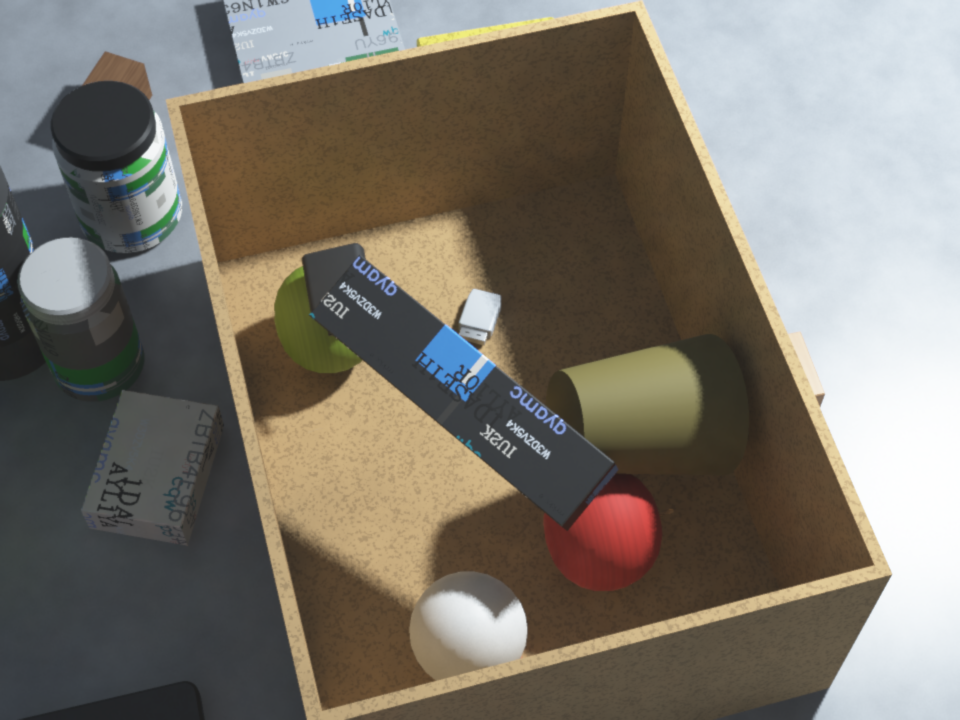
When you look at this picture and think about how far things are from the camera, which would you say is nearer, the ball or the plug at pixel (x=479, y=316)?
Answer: ball
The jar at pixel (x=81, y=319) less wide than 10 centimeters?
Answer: yes
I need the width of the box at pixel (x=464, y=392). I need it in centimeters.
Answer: 4.4
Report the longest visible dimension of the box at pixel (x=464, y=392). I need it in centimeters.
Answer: 18.7
